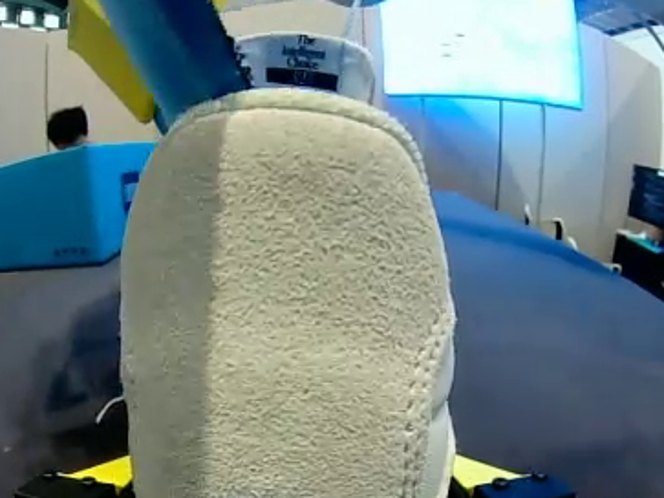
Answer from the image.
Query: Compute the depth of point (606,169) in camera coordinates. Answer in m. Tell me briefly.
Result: 1.98 m from the camera.
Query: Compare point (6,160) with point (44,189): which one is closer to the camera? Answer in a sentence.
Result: The nearer one is point (44,189).
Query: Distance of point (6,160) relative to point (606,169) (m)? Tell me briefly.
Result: Straight line: 3.65 m.
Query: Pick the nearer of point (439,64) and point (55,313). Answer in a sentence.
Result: It's point (55,313).
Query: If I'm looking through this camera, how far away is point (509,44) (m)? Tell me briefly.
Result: Roughly 1.57 m from the viewpoint.
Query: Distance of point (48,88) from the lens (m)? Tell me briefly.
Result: Maybe 1.83 m.
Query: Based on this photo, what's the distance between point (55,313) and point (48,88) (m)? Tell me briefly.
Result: Around 2.47 m, point to point.
